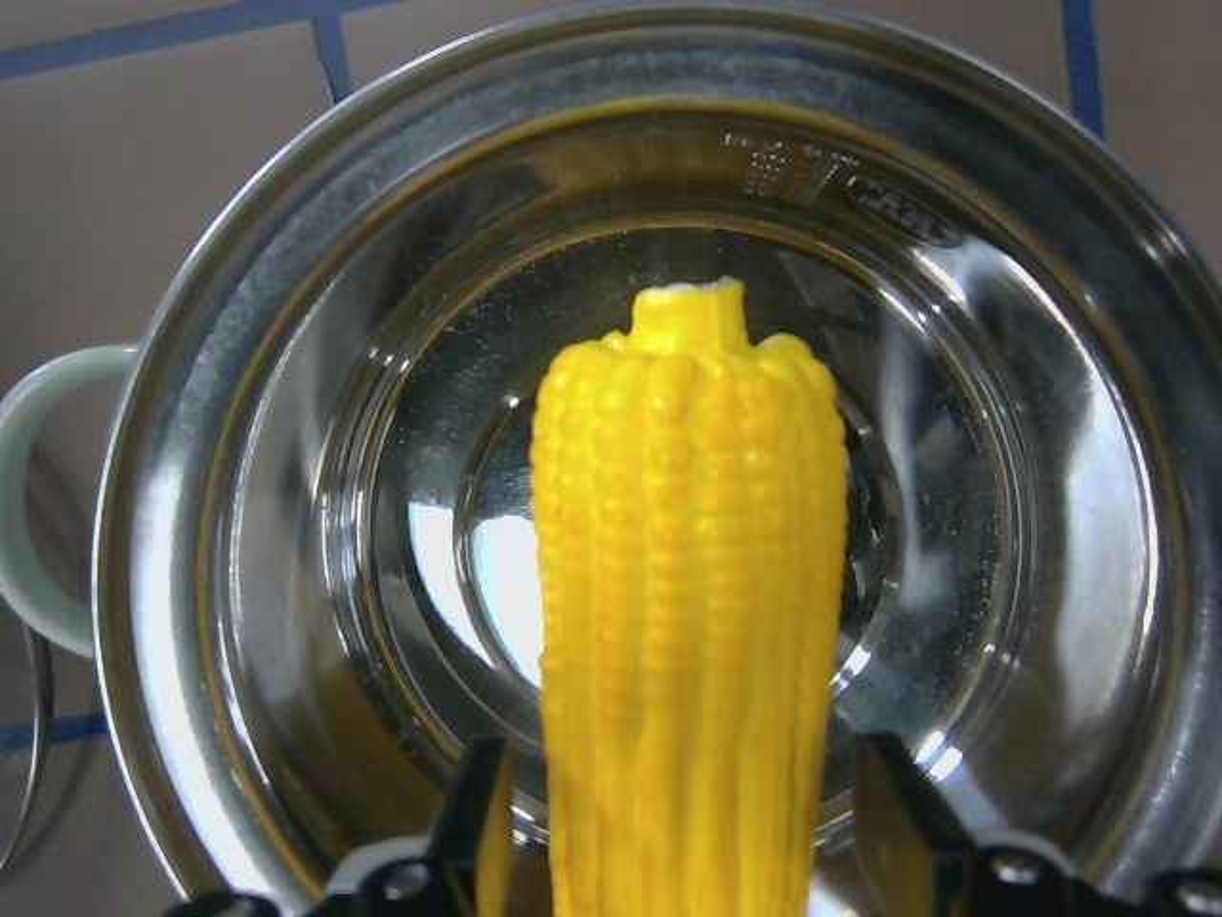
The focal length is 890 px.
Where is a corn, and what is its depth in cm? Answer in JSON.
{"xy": [690, 459], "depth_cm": 15.7}
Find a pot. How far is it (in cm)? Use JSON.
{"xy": [363, 669], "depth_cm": 25.1}
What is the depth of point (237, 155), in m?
0.301
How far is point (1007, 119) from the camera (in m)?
0.177
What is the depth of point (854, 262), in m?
0.242
